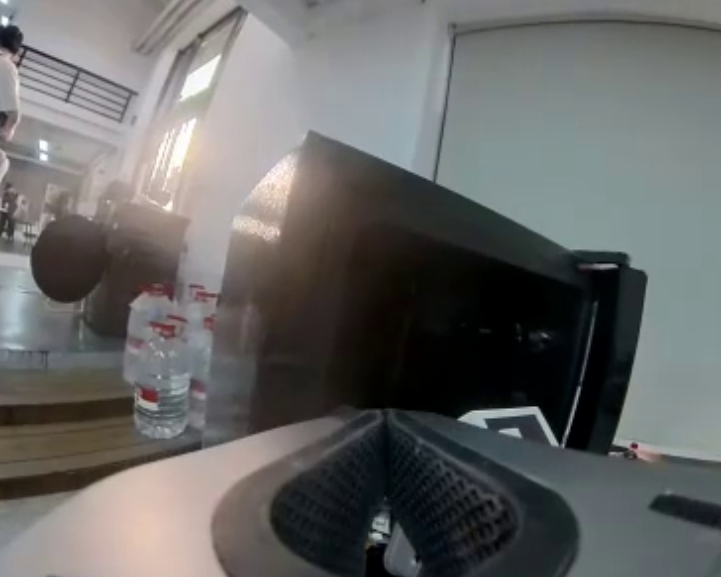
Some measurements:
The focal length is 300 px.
Q1. between the point at (628, 114) and the point at (416, 28) which is further from camera
A1. The point at (416, 28)

Q2. How far back from the lens is the point at (161, 163)?
A2. About 4.21 m

Q3. What distance separates the point at (628, 114) from the point at (161, 163)?
A3. About 5.70 m

Q4. Does the point at (638, 401) lie farther from the camera than the point at (529, 157)?
A4. Nope

Q5. i need the depth for the point at (165, 183)
A5. About 4.02 m

Q6. What distance is the point at (282, 217) from the camera at?
A6. About 0.14 m

